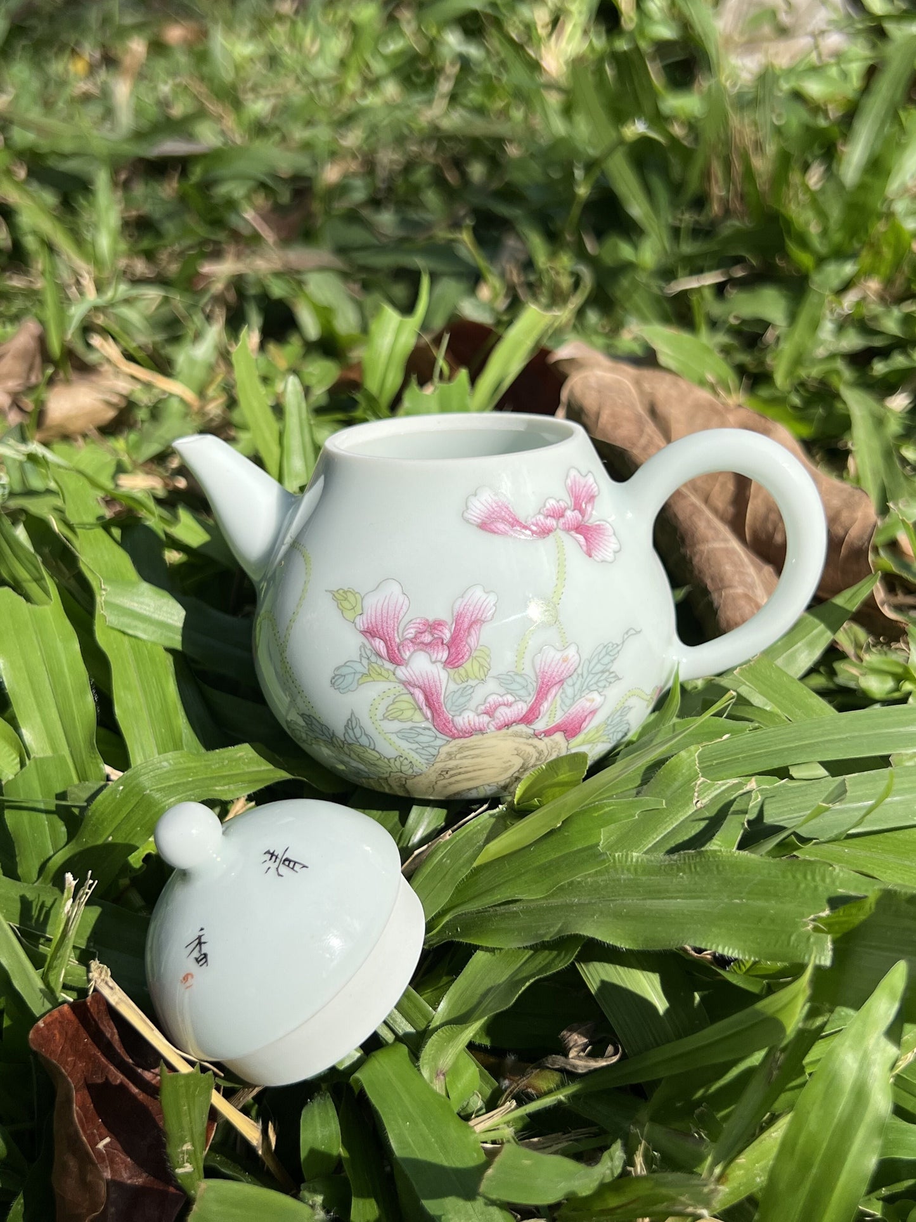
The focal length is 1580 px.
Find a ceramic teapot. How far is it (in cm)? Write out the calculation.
Position in the image: (482, 589)
Endpoints: (258, 609), (819, 565)
Size in the image = sqrt((819 - 258)^2 + (609 - 565)^2) = 563 px
Physical size ≈ 11.1 cm
Distance from the camera = focal length * physical size / size in the image = 1580 * 11.1 / 563 = 31.2 cm
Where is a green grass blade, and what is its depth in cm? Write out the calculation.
Position in the image: (669, 908)
Endpoints: (428, 937), (864, 890)
Size in the image = sqrt((864 - 428)^2 + (937 - 890)^2) = 439 px
Physical size ≈ 8.0 cm
Distance from the camera = focal length * physical size / size in the image = 1580 * 8.0 / 439 = 28.8 cm
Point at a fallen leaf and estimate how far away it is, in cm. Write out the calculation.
Position in the image: (710, 506)
Endpoints: (451, 325), (900, 619)
Size in the image = sqrt((900 - 451)^2 + (619 - 325)^2) = 537 px
Physical size ≈ 13.3 cm
Distance from the camera = focal length * physical size / size in the image = 1580 * 13.3 / 537 = 39.1 cm
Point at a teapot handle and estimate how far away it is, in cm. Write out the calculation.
Position in the image: (795, 522)
Endpoints: (722, 429), (766, 647)
Size in the image = sqrt((766 - 722)^2 + (647 - 429)^2) = 222 px
Physical size ≈ 4.6 cm
Distance from the camera = focal length * physical size / size in the image = 1580 * 4.6 / 222 = 32.7 cm
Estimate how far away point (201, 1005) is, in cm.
27.1
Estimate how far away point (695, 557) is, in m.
0.374
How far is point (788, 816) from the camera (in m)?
0.317
